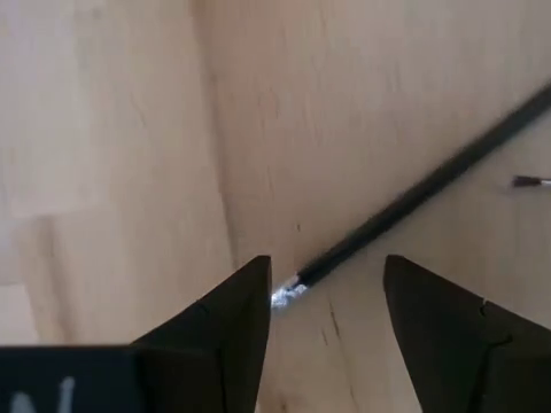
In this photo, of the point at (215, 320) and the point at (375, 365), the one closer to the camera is the point at (215, 320).
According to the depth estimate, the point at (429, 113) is 97 millimeters from the camera.
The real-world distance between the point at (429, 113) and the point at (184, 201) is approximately 78 millimeters.
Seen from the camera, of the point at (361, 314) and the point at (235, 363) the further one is the point at (361, 314).
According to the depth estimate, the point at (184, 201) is 122 millimeters from the camera.
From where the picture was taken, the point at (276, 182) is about 112 millimeters away.
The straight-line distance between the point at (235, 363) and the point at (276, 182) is 57 millimeters.
